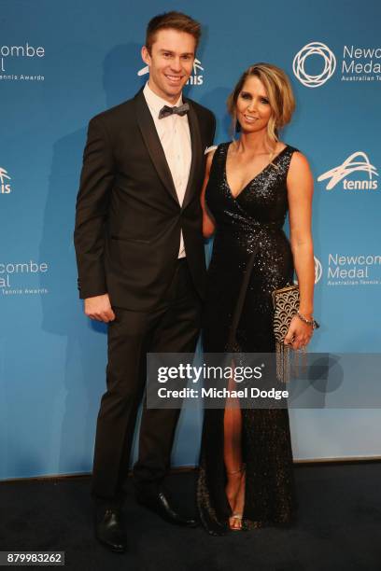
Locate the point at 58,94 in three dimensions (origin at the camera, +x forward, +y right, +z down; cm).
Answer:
(281, -59, -86)

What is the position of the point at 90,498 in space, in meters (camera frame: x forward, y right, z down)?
(3.01, -0.48, 1.02)

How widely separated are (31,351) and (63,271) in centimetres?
43

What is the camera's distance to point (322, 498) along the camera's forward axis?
3.01m

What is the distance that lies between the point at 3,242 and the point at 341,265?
64.8 inches

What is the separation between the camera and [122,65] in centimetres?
282

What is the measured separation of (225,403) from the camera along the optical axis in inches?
110

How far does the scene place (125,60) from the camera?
2812mm

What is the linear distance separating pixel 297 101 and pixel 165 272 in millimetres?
1073

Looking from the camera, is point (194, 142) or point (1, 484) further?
point (1, 484)

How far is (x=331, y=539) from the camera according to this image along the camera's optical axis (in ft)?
8.75

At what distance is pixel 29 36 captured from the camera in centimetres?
275

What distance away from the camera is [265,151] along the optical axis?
254 centimetres

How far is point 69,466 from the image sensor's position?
3.21 meters

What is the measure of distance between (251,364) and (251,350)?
0.07 metres

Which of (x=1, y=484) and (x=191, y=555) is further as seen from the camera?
(x=1, y=484)

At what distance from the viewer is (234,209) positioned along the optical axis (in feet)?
8.37

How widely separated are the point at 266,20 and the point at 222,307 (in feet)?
4.35

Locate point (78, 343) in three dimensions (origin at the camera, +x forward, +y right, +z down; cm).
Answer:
(308, -55, 29)

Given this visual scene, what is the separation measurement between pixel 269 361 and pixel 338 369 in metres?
0.77
